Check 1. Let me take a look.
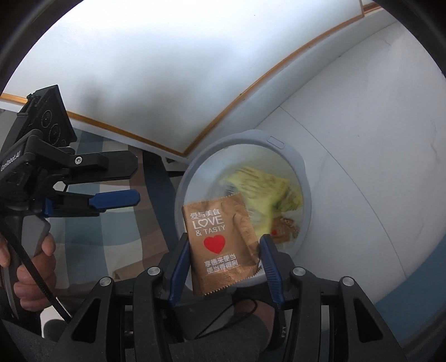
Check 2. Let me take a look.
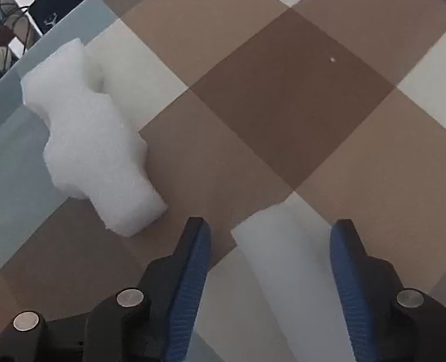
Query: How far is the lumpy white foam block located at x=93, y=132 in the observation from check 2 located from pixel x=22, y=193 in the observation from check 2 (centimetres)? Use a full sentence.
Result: Measured in 3D, the distance from the lumpy white foam block located at x=93, y=132 in the observation from check 2 to pixel x=22, y=193 in the observation from check 2 is 5.9 centimetres.
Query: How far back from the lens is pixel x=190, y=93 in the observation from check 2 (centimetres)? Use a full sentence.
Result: Seen from the camera, pixel x=190, y=93 in the observation from check 2 lies at a depth of 15.2 centimetres.
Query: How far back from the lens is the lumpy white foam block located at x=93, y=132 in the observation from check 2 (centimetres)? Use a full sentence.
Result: Relative to the camera, the lumpy white foam block located at x=93, y=132 in the observation from check 2 sits at a depth of 12.9 centimetres.
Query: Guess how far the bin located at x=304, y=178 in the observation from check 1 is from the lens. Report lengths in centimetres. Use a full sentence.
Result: The camera depth at the bin located at x=304, y=178 in the observation from check 1 is 14.1 centimetres.
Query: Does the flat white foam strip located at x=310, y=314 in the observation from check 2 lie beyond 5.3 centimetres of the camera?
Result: Yes.
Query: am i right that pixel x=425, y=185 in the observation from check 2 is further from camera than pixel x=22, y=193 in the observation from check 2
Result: No.
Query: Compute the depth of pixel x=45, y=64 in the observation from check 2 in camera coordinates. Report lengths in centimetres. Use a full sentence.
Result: Pixel x=45, y=64 in the observation from check 2 lies at roughly 14.4 centimetres from the camera.
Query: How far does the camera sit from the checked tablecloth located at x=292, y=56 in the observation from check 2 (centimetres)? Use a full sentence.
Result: The checked tablecloth located at x=292, y=56 in the observation from check 2 sits 14.8 centimetres from the camera.
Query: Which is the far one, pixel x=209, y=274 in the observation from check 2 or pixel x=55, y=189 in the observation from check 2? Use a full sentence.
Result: Of pixel x=209, y=274 in the observation from check 2 and pixel x=55, y=189 in the observation from check 2, the one with the larger depth is pixel x=55, y=189 in the observation from check 2.
